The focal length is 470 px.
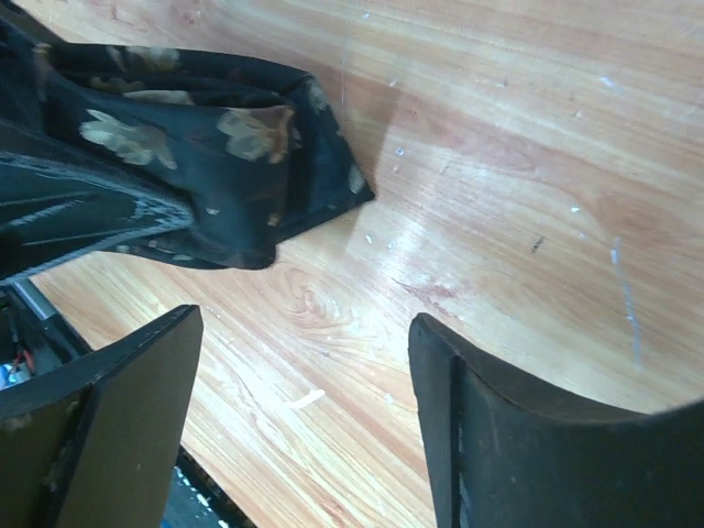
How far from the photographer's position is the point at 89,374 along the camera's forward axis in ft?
0.288

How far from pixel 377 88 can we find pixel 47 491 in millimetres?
175

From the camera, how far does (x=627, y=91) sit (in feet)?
0.489

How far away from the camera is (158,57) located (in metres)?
0.179

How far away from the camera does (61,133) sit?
15.8cm

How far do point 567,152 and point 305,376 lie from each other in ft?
0.531

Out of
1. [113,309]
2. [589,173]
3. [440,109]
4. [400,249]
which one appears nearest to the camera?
[589,173]

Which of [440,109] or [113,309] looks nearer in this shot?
[440,109]

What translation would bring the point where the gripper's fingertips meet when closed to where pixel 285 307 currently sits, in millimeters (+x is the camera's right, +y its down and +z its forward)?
(-19, 6, 98)

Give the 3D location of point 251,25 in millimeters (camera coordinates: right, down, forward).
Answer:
(-49, -115, 224)

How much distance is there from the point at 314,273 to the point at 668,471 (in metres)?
0.194

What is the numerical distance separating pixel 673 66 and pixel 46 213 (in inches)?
8.05

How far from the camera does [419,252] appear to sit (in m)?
0.198

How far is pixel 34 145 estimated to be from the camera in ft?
0.450

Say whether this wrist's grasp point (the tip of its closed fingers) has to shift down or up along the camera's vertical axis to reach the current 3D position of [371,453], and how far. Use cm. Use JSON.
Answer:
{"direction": "down", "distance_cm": 7.6}

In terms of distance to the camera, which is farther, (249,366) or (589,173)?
(249,366)

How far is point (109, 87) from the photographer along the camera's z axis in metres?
0.167

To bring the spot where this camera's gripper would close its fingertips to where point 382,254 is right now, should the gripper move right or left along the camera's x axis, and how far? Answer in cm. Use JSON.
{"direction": "right", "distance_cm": 2.9}

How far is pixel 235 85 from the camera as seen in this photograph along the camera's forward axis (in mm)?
182

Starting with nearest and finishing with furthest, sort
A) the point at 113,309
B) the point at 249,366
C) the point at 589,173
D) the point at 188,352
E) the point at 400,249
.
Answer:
the point at 188,352 < the point at 589,173 < the point at 400,249 < the point at 249,366 < the point at 113,309

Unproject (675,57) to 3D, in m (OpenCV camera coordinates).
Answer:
(0.093, -0.060, 0.141)

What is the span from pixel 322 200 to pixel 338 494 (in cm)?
15.7

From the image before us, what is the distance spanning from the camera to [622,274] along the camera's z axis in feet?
0.523

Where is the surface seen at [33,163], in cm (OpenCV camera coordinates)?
(-9.7, -3.1, 13.6)

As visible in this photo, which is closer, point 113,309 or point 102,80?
point 102,80

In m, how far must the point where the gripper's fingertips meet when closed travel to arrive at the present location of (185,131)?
0.071

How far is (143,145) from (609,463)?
0.153 meters
